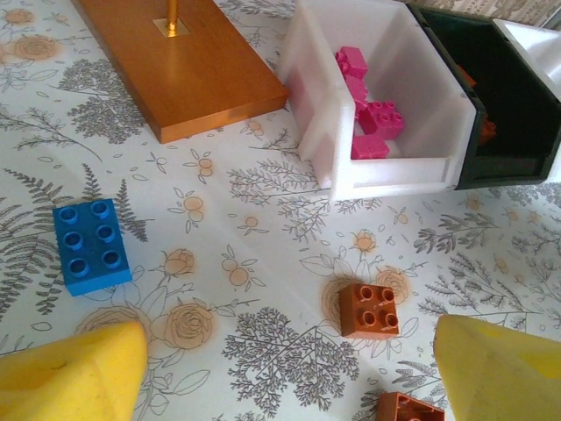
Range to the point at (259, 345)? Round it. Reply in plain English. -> Somewhere near 8 in.
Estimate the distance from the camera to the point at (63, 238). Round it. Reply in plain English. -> The point at (63, 238) sits about 7 in away.
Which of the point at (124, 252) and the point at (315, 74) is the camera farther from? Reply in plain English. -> Farther: the point at (315, 74)
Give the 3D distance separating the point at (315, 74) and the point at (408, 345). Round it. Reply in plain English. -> I get 8 in.
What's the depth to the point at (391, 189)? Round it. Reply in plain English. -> I'd say 10 in.
